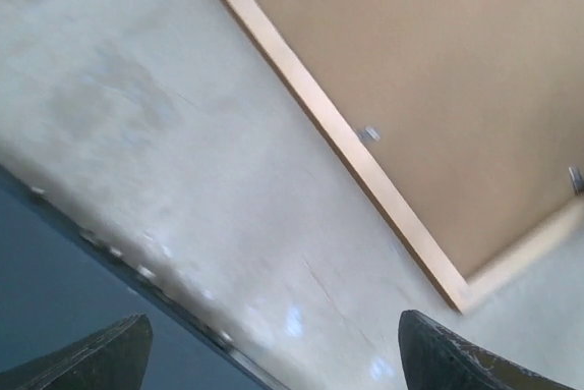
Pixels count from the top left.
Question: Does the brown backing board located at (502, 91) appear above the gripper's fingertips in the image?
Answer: Yes

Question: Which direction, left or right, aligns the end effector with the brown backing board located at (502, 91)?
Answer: Right

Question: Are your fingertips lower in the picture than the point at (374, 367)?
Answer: No

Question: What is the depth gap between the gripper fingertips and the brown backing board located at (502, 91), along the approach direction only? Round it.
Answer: 0.20m

